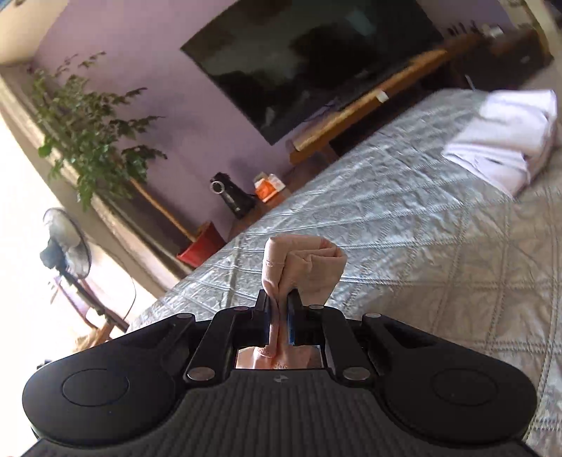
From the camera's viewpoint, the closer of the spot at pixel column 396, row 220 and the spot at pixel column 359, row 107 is the spot at pixel column 396, row 220.
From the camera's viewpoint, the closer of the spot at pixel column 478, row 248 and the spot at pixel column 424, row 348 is the spot at pixel column 424, row 348.
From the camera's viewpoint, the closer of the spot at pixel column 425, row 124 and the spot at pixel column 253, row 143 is the spot at pixel column 425, row 124.
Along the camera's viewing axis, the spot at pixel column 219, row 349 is 68 millimetres out.
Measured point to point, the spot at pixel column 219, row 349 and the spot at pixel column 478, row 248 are 219 millimetres apart.
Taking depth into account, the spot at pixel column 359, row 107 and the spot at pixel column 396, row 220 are 788 millimetres apart.
